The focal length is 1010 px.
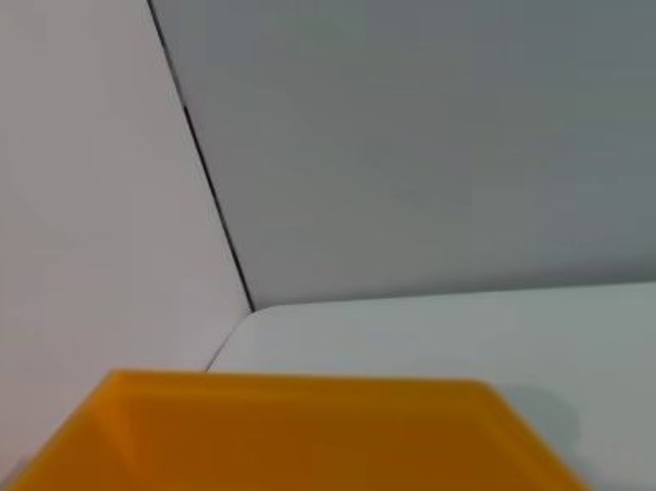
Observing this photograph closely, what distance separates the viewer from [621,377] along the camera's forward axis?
58.1 centimetres

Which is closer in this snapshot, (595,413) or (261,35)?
(595,413)

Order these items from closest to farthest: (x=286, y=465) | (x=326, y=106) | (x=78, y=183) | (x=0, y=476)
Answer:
(x=286, y=465), (x=0, y=476), (x=78, y=183), (x=326, y=106)

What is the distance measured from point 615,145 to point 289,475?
314 mm

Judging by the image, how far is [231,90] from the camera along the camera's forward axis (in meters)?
0.686

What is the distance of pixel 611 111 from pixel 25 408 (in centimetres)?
38.4

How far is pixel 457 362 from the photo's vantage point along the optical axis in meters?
0.631

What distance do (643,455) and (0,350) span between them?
0.329m

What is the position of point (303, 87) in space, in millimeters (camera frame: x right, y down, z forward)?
(-16, -106, 671)

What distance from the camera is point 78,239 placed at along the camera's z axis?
0.589m

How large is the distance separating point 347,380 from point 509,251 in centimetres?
29.9

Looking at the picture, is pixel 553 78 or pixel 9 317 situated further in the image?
pixel 553 78

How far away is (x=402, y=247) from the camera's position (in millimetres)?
710

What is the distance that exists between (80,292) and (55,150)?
0.279 feet

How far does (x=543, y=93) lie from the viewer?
63.2 cm

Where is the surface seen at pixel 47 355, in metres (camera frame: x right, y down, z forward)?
(-0.156, 0.062, 0.557)

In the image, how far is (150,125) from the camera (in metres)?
0.664

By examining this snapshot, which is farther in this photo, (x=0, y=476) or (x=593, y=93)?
(x=593, y=93)

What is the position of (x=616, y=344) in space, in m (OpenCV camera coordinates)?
(0.166, 0.057, 0.609)

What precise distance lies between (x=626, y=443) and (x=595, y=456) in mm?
18

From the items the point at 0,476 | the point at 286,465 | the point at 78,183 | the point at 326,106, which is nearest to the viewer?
the point at 286,465

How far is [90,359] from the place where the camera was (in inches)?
23.30

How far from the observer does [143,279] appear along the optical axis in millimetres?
648
